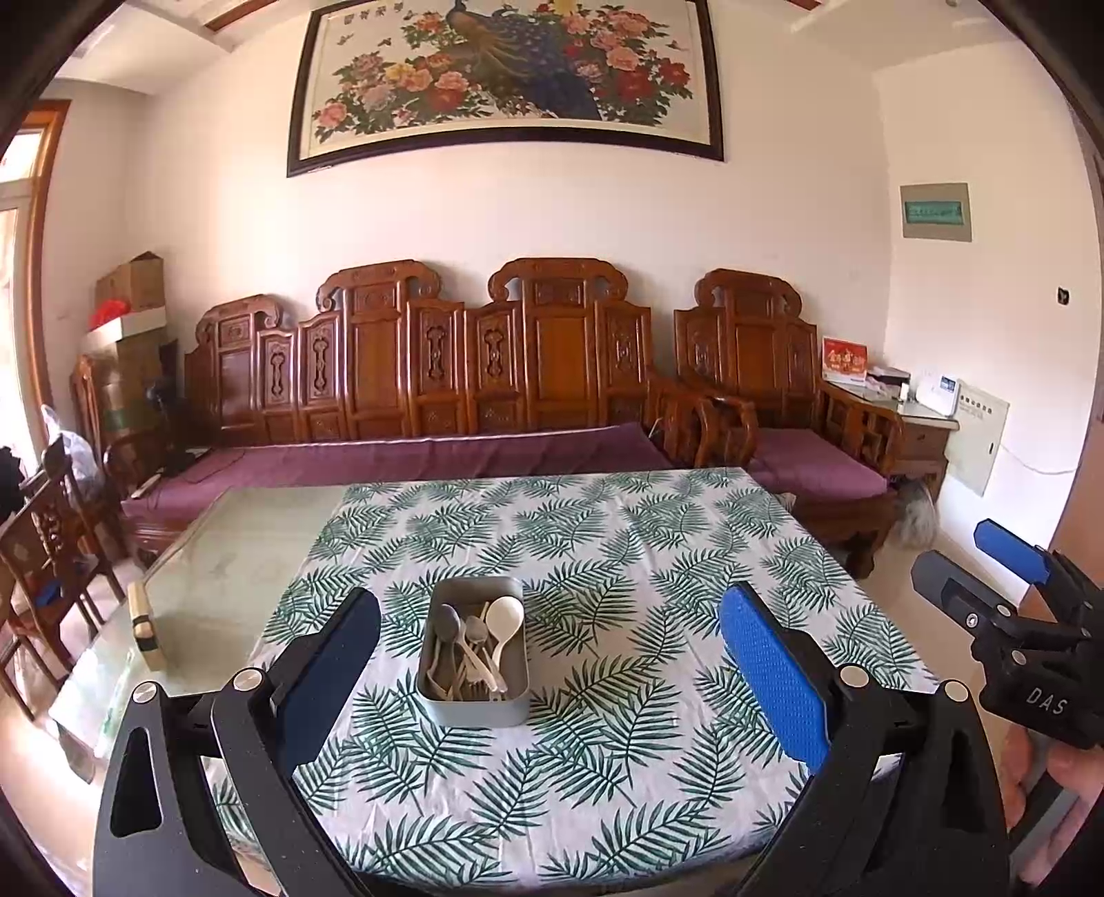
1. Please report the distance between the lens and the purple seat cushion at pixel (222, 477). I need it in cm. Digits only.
119.7
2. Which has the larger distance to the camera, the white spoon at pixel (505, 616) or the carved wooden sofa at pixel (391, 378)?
carved wooden sofa
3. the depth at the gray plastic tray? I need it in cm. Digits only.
56.8
